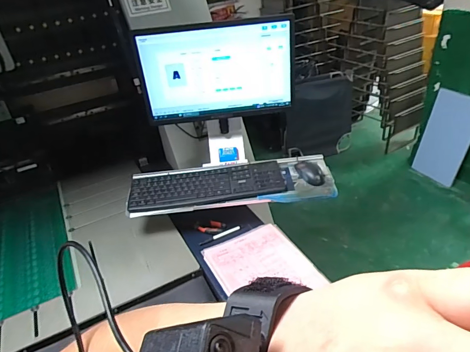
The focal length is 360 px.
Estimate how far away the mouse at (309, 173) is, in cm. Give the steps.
Endpoints: (297, 162), (324, 183)
Physical size ≈ 10.1 cm
Size in pixels = sqrt((324 - 297)^2 + (183 - 162)^2) = 34 px
Depth = focal length * physical size / size in pixels = 360 * 10.1 / 34 = 106.9 cm
